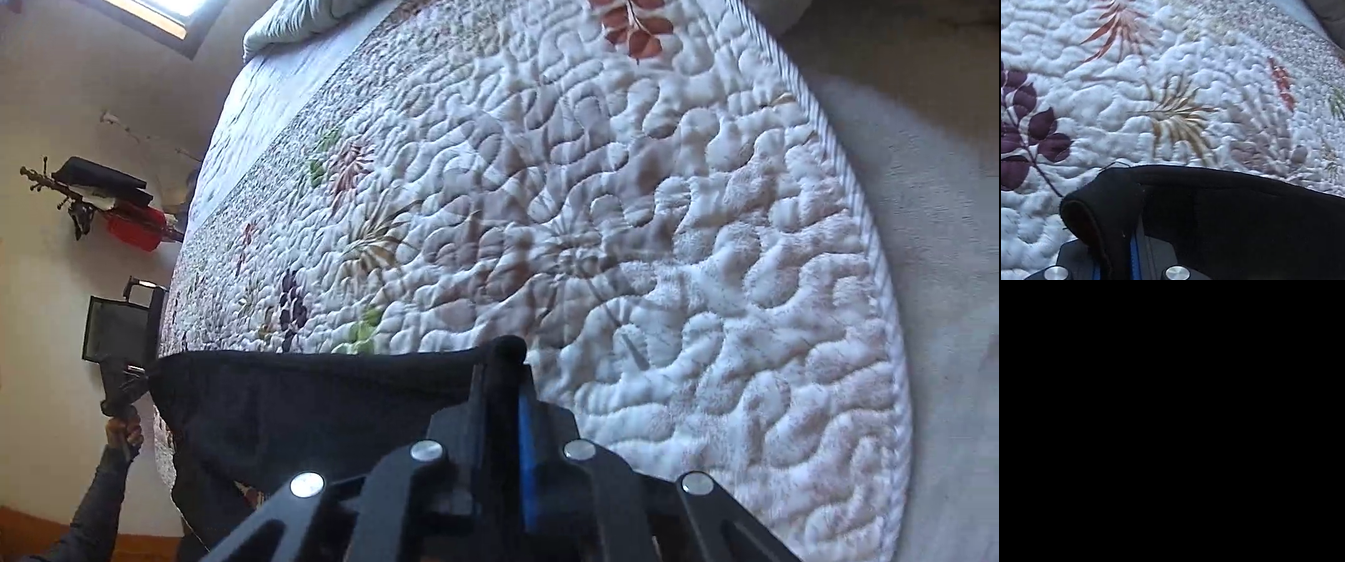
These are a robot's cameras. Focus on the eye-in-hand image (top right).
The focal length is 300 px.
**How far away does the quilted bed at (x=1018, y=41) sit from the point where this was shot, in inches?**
~7.3 inches.

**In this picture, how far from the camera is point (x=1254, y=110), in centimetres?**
~34.4 centimetres.

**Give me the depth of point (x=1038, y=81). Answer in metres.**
~0.187 metres.

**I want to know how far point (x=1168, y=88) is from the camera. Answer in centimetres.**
~26.8 centimetres.

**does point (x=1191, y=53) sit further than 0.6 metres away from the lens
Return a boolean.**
False

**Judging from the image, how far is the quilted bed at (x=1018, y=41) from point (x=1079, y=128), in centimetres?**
~8.0 centimetres.

